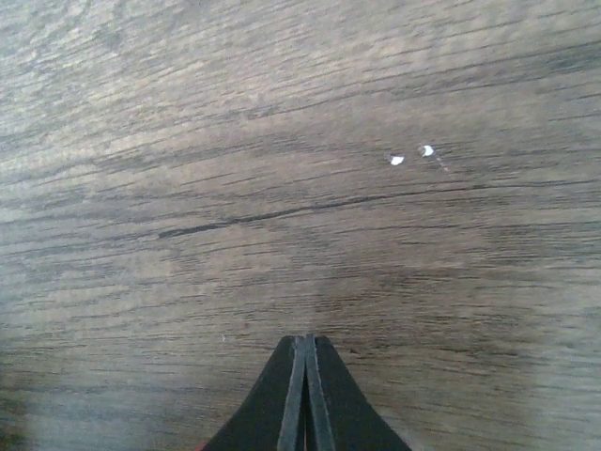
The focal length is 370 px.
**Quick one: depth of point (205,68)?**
Point (205,68) has a depth from the camera of 12.1 cm.

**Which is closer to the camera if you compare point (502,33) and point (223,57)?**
Depth-wise, of point (502,33) and point (223,57), the nearer is point (502,33).

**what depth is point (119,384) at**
Relative to the camera, point (119,384) sits at a depth of 13.3 cm.

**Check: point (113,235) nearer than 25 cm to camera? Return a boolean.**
True

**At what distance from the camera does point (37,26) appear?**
Point (37,26) sits 15.1 cm from the camera.

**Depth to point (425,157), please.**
The camera sees point (425,157) at a depth of 9.5 cm.

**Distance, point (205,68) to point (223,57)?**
The straight-line distance between point (205,68) and point (223,57) is 0.8 cm.

